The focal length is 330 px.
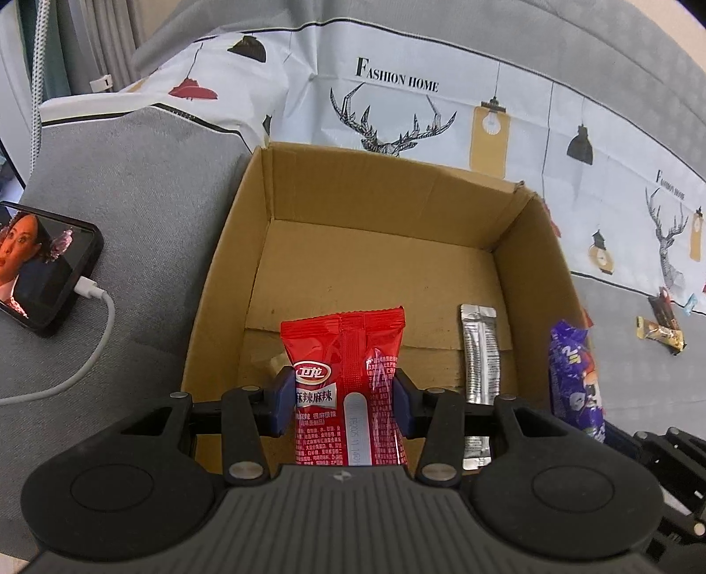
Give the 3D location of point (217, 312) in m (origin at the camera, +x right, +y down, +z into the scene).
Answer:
(-0.086, 0.012, 0.209)

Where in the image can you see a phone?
(39, 269)

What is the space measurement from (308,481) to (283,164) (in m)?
0.289

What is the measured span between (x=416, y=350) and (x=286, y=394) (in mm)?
207

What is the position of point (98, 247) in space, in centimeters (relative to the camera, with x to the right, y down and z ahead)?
(-15.3, -2.9, 16.0)

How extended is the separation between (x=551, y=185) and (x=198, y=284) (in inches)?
20.10

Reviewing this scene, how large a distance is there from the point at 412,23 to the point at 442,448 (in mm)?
514

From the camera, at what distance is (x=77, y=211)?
0.580ft

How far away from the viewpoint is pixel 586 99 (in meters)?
0.362

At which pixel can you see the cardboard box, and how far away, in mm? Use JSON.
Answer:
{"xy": [534, 273], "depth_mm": 289}

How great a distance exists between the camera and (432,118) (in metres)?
0.427

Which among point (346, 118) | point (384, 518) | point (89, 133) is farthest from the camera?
point (346, 118)

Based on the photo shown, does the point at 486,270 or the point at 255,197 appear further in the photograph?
the point at 486,270

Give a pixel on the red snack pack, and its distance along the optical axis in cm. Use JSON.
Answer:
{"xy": [342, 348], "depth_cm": 15.5}

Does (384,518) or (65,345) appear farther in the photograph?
(65,345)

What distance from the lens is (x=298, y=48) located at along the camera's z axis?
37.9 cm

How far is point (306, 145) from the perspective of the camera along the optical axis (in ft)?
0.911

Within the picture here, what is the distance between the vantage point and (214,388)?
0.678ft

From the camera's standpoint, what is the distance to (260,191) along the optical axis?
0.296 metres

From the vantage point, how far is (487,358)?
0.938ft
